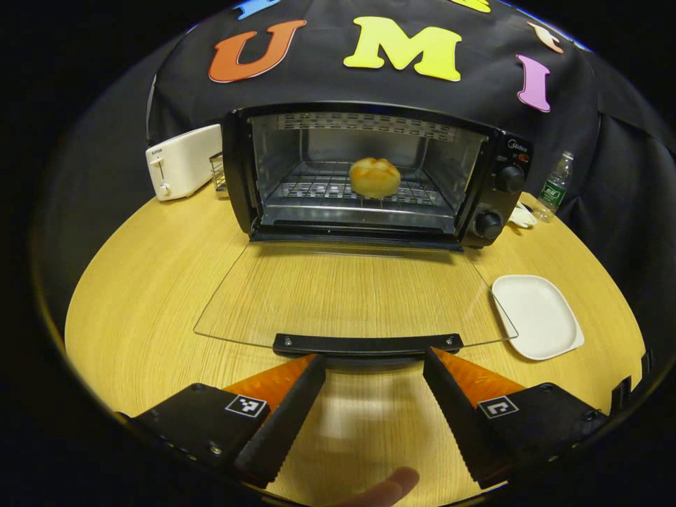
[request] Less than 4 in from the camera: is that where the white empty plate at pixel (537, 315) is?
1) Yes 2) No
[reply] 2) No
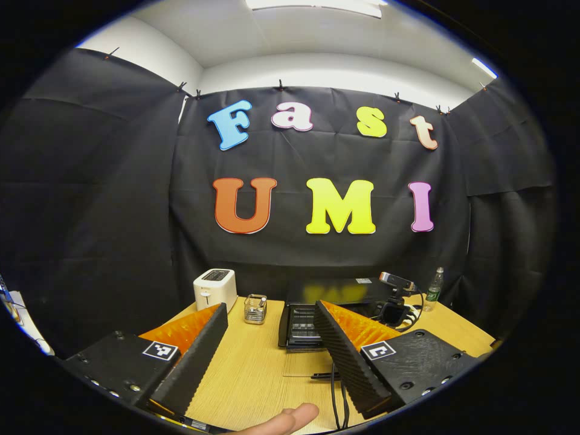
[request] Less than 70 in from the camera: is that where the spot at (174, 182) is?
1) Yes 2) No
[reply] 1) Yes
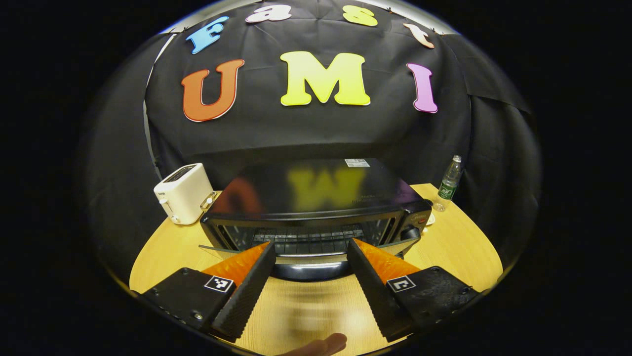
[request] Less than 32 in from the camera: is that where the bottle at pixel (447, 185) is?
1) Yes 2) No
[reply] 1) Yes
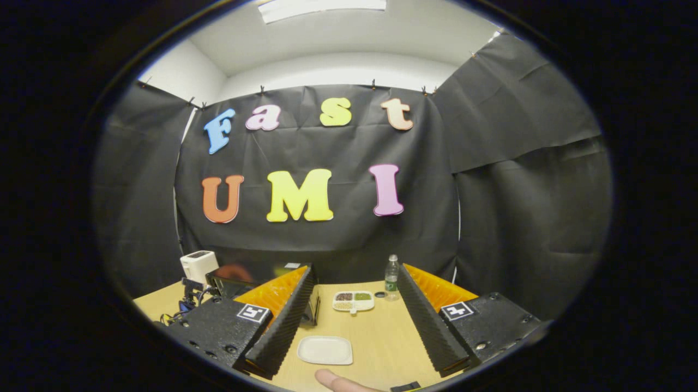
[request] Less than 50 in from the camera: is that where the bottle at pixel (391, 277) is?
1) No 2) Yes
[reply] 2) Yes
